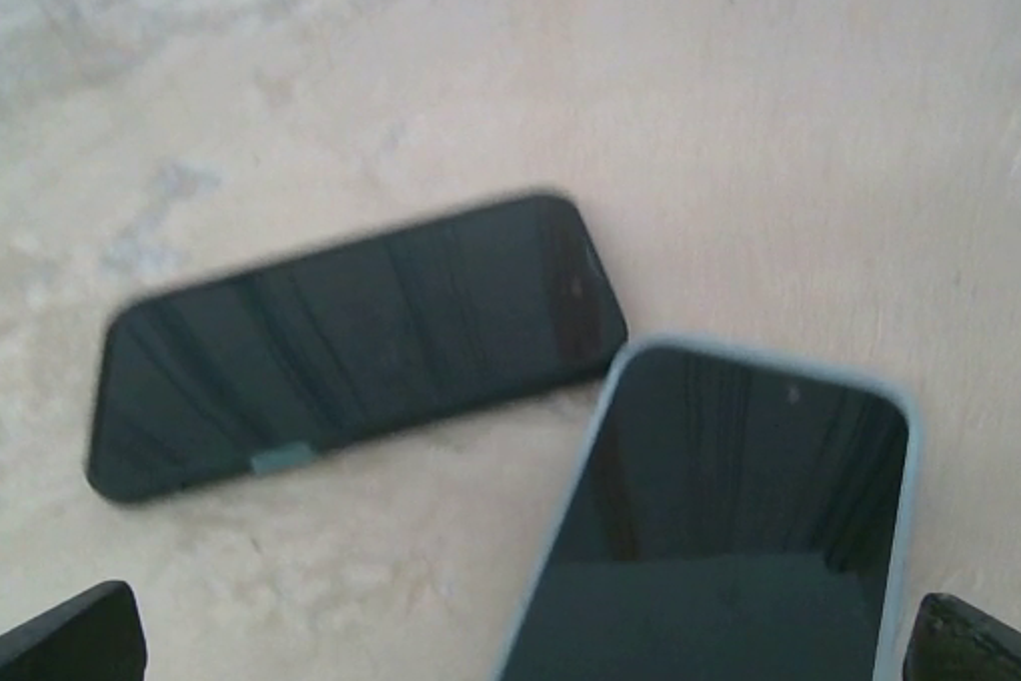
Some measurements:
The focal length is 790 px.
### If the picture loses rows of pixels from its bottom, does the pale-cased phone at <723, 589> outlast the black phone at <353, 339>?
no

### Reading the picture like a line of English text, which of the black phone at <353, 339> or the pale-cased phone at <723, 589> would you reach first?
the black phone

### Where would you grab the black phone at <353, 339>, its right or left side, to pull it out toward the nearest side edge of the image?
left

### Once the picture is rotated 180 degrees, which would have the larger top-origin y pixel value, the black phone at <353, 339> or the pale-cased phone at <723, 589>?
the black phone

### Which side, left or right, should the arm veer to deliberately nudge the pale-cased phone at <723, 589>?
right

